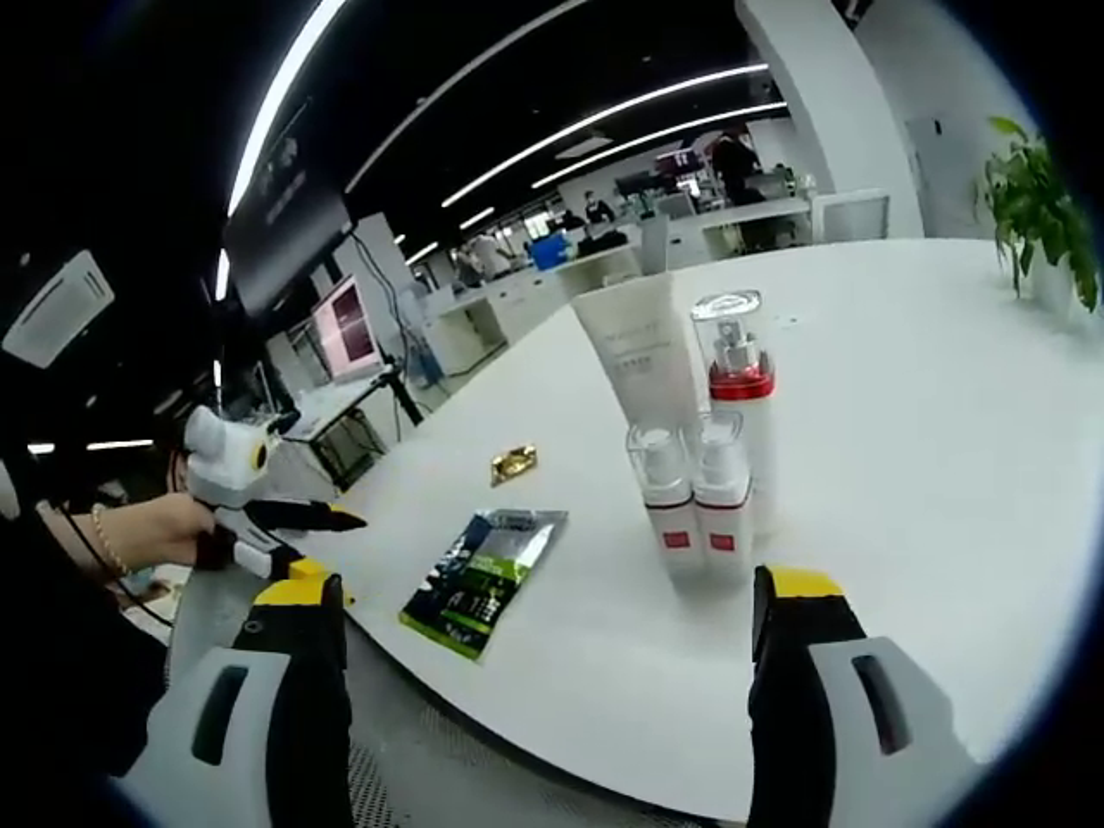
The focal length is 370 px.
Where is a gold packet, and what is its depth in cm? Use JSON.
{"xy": [511, 464], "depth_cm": 46.1}
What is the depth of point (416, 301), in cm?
386.0
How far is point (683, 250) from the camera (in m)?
2.035
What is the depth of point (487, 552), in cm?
33.2
